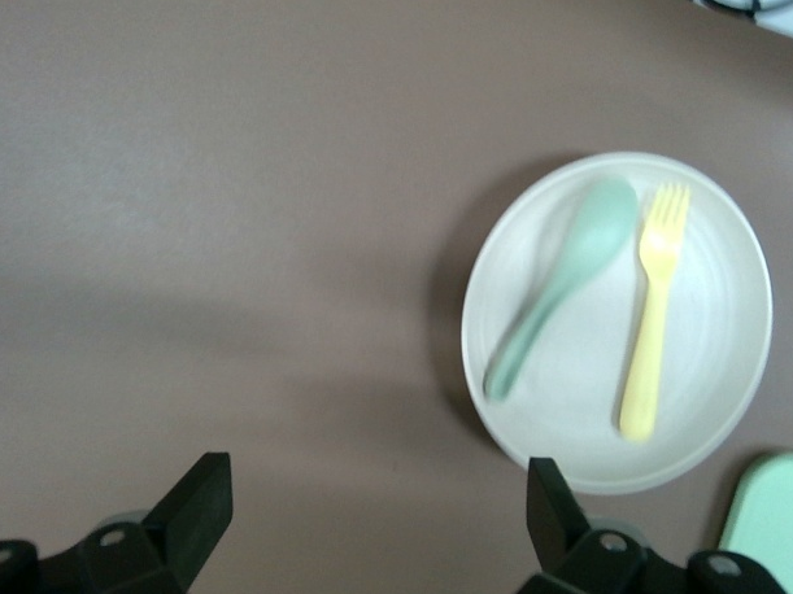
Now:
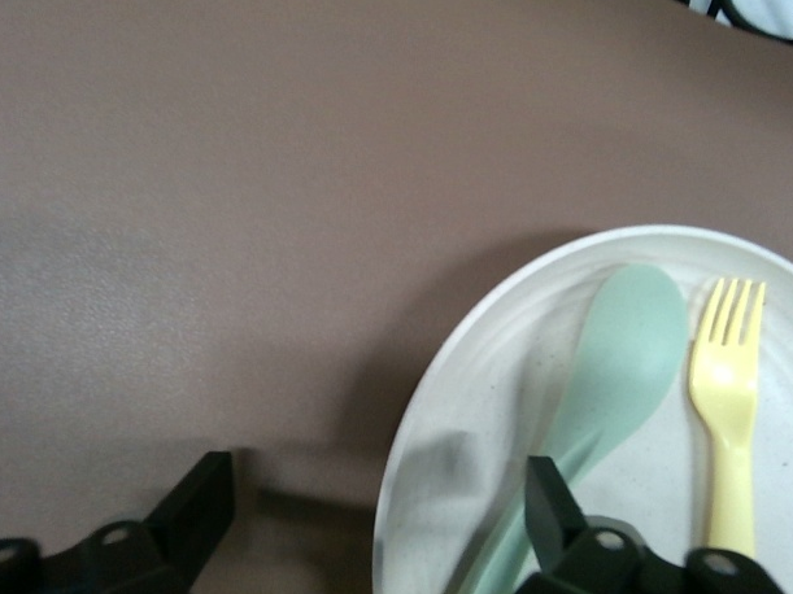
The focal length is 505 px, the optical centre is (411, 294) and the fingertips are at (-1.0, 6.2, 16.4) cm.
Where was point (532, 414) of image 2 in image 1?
[543, 267]
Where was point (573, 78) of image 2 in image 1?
[580, 50]
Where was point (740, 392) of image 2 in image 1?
[668, 253]
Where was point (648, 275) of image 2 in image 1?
[616, 183]
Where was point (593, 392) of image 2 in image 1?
[579, 253]
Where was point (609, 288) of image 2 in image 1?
[591, 192]
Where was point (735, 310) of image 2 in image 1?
[671, 203]
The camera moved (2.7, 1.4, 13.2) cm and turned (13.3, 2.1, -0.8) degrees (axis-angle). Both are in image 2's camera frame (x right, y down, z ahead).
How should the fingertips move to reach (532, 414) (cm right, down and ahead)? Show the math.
Same point in image 1: (543, 267)
Lens distortion: small, but there's too little parallax to triangulate reliably
Depth: about 17.5 cm
Right of the camera = (x - centre x) * depth / focal length = (532 - 411) * 17.5 / 505 = 4.2 cm
Down from the camera = (y - centre y) * depth / focal length = (414 - 294) * 17.5 / 505 = 4.2 cm
Offset = (right, down, depth) - fingertips = (4.2, 4.2, 17.5) - (-1.0, 6.2, 16.4) = (5.2, -2.0, 1.1) cm
Between the fingers? no
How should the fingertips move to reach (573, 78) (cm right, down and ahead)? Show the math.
Same point in image 1: (580, 50)
Lens distortion: small
Corrected for the turn = (580, 50) rotated by (-13.3, -2.1, 0.8) degrees = (550, 186)
Disparity in y = 186 - 78 = 108 px
Pixels from centre = 186 - 294 = -108 px
Depth = (focal length * move down - pixels from centre * move ahead) / disparity = (505 * 1.4 - (-108) * 13.2) / 108 = (707 - (-1425.6)) / 108 = 2132.6 / 108 = 19.7 cm
Right of the camera = (x - centre x) * depth / focal length = (573 - 411) * 19.7 / 505 = 6.3 cm
Down from the camera = (y - centre y) * depth / focal length = (78 - 294) * 19.7 / 505 = -8.4 cm
Offset = (right, down, depth) - fingertips = (6.3, -8.4, 19.7) - (-1.0, 6.2, 16.4) = (7.3, -14.6, 3.3) cm
Between the fingers? no
